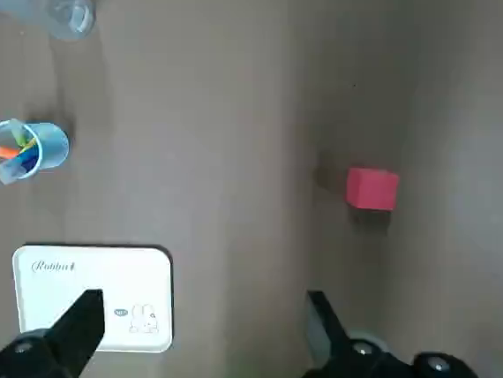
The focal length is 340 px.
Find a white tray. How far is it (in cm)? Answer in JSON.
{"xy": [51, 275], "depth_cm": 66.7}
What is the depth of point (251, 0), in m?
0.569
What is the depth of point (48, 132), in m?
0.573
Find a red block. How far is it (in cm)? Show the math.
Pixel: (371, 188)
Edge pixels: (347, 187), (396, 191)
Size in the image = sqrt((396 - 347)^2 + (191 - 187)^2) = 49 px
True size ≈ 8.0 cm
Depth = focal length * true size / size in the image = 340 * 8.0 / 49 = 55.5 cm
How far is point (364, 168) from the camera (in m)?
0.615
